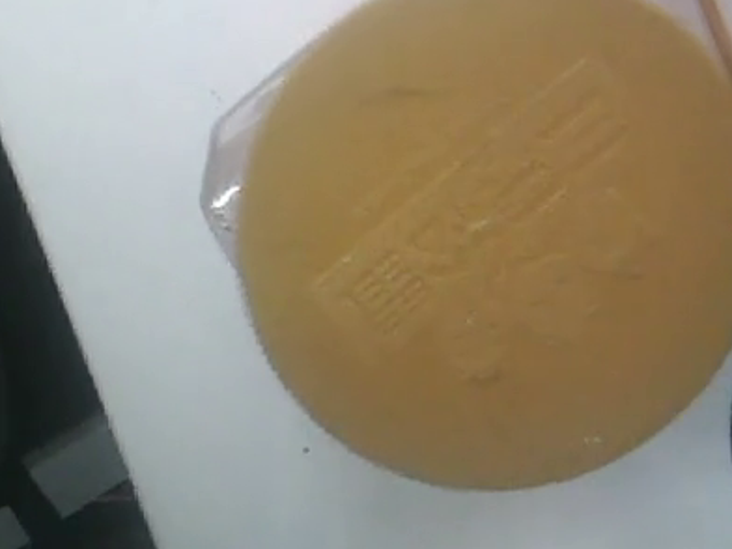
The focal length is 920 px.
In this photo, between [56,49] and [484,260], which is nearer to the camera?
[484,260]

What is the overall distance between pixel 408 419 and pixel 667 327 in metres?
0.05

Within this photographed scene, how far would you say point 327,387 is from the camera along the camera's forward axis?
0.16 metres

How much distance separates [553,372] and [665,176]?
0.04 m

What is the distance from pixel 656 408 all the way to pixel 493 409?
2.8cm

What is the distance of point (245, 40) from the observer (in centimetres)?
31.5

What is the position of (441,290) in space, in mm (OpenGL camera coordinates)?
(13, -3, -159)

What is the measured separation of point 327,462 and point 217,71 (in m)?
0.14

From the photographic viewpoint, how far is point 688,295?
15.9cm

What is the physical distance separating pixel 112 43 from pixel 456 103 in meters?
0.20

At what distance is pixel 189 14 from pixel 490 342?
0.664 ft

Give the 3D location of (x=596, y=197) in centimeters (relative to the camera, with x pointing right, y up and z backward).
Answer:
(3.9, 1.3, -15.5)

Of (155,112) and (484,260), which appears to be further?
(155,112)

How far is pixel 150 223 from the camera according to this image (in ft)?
1.06

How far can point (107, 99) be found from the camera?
1.044ft

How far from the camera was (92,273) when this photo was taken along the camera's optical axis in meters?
0.33

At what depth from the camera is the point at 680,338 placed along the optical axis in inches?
6.30

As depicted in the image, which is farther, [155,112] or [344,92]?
[155,112]

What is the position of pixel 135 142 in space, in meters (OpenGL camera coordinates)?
(-0.081, 0.046, -0.320)

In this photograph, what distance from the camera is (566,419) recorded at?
16.2 centimetres

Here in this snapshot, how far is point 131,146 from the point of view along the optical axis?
32.0 cm
